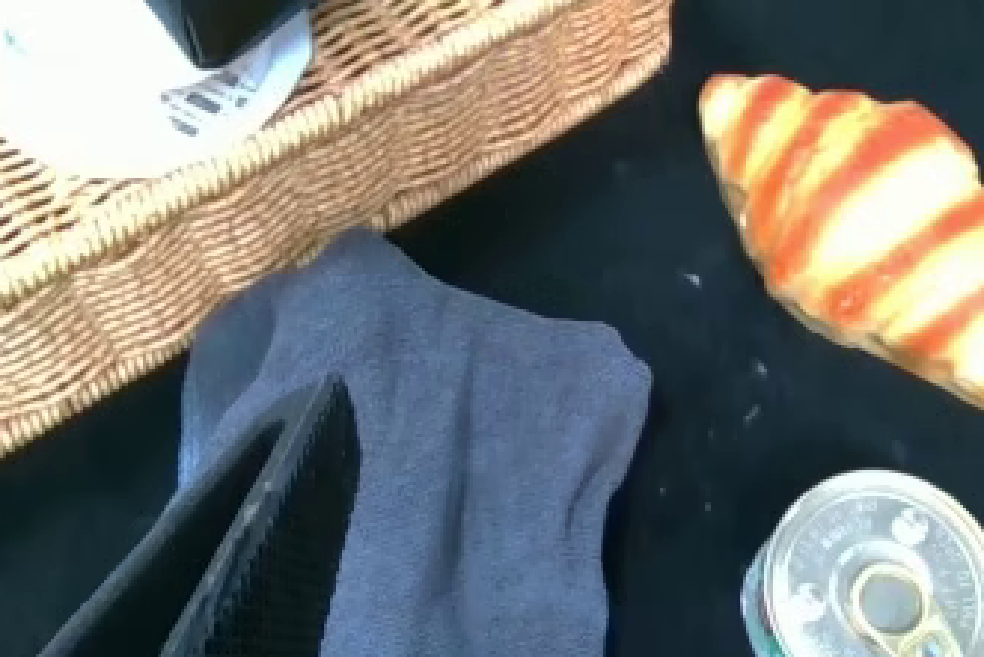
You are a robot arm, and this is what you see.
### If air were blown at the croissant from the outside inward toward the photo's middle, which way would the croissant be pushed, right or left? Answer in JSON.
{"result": "left"}

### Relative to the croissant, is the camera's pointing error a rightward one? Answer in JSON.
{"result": "no"}

